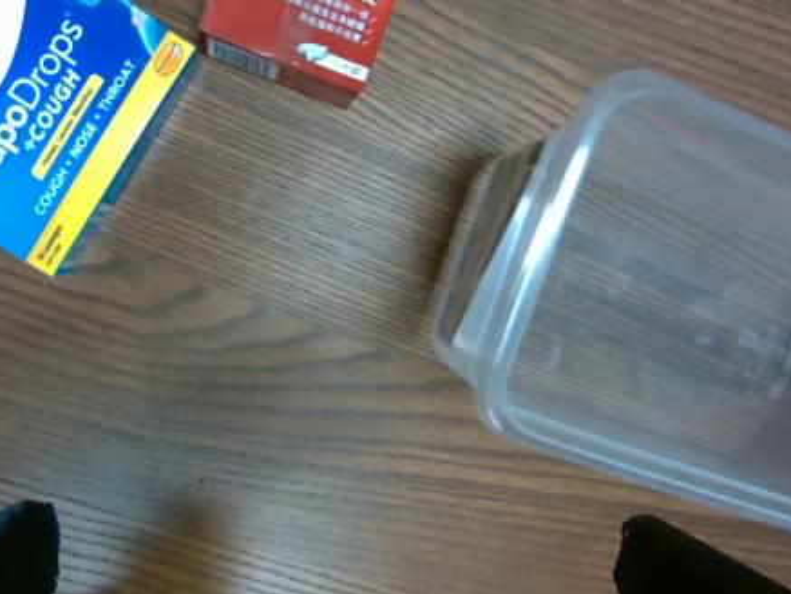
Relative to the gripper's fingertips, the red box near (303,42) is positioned 1.3 cm to the left, 7.2 cm up and 19.8 cm forward.
